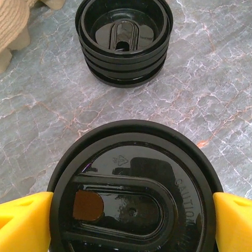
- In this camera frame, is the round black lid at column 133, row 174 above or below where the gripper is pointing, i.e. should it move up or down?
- up
